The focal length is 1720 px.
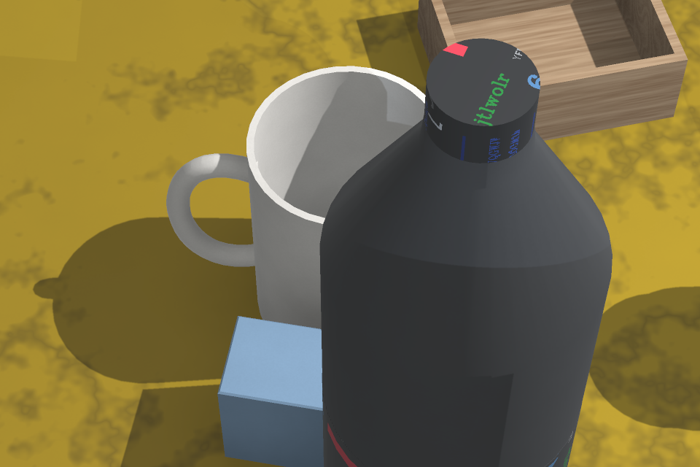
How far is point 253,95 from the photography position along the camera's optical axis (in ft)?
2.791

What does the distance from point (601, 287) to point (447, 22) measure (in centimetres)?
33.8

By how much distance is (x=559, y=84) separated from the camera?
80.1 cm

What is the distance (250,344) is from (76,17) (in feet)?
0.836

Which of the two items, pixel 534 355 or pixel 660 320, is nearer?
pixel 534 355

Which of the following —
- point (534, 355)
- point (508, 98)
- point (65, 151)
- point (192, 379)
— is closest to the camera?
point (508, 98)

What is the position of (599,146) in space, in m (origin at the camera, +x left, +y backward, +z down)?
(-0.121, -0.833, -0.042)

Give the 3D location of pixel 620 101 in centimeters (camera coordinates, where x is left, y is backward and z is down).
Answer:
(-12.9, -82.3, -6.3)

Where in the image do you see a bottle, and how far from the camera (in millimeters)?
[461, 283], 478 millimeters

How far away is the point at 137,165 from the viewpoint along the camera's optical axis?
826mm

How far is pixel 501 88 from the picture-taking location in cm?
45.1

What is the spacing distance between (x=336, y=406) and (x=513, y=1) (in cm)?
37.0

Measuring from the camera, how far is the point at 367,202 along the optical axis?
0.494 metres

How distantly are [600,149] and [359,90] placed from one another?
0.526 feet

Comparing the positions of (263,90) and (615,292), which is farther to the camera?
(263,90)

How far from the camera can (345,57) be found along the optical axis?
0.865 m

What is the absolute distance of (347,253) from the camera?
50.0 cm

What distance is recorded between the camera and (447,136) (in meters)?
0.453
